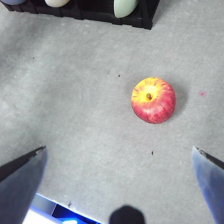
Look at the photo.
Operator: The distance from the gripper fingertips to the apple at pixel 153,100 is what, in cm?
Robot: ~19.6 cm
